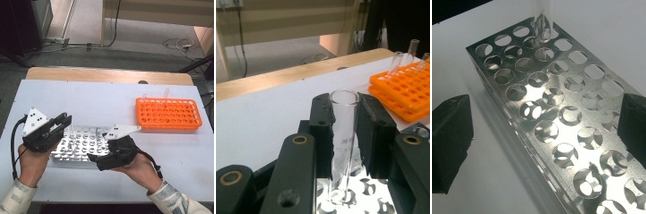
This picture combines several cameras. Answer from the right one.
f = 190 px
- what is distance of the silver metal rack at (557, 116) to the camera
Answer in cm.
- 16cm.
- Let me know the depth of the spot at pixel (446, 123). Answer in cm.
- 7cm.
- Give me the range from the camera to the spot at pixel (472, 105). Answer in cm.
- 25cm.
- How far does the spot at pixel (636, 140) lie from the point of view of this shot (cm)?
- 9cm.
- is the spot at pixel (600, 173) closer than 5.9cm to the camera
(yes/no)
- No.
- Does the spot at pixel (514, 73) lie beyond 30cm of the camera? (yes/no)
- No.
